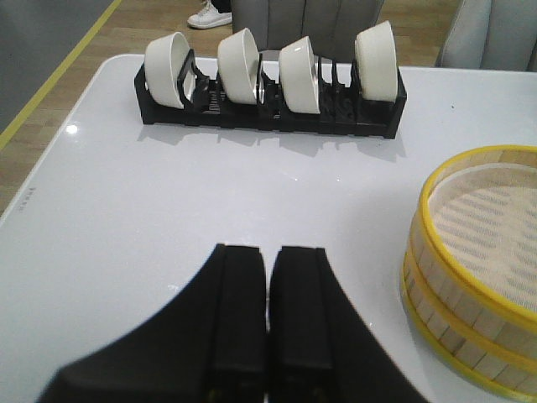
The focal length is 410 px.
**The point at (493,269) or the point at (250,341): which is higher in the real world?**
the point at (250,341)

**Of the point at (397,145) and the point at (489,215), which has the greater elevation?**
the point at (489,215)

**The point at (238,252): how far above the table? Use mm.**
approx. 314 millimeters

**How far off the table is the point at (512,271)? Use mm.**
approx. 95 millimeters

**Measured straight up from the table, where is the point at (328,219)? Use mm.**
approx. 0 millimeters

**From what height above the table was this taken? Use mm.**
approx. 407 millimeters

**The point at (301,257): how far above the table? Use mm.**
approx. 315 millimeters

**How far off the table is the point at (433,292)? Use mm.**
approx. 72 millimeters

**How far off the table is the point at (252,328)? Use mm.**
approx. 328 millimeters

